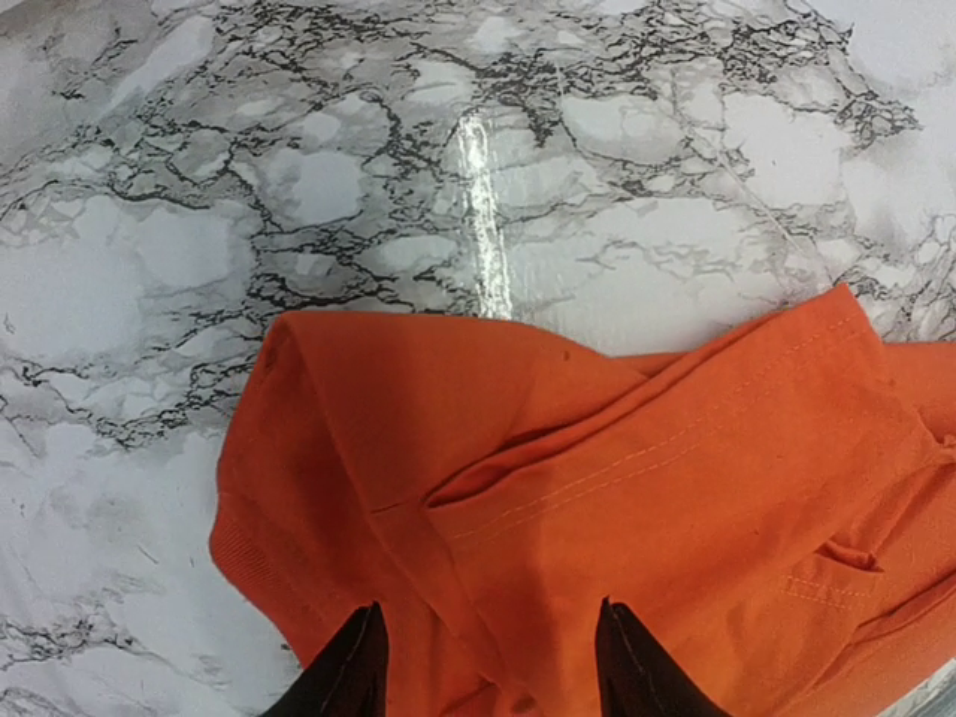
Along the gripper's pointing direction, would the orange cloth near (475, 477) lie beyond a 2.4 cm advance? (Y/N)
Y
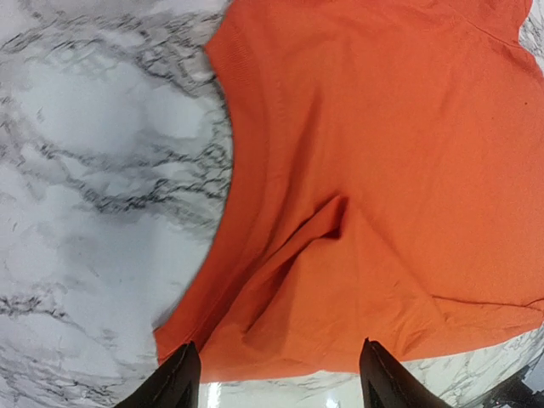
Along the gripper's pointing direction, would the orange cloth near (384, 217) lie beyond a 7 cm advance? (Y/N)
Y
